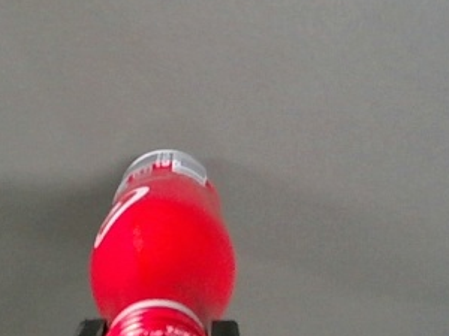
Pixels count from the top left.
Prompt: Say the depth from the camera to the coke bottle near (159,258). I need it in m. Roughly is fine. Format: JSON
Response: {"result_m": 0.17}

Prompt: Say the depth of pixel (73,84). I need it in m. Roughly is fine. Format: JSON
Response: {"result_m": 0.32}

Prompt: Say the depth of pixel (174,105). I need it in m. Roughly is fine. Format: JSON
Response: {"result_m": 0.33}

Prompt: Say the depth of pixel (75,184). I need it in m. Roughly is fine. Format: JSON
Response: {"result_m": 0.33}

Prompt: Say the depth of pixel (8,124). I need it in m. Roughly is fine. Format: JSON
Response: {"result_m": 0.32}

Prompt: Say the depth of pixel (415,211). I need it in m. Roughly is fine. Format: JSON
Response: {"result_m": 0.36}

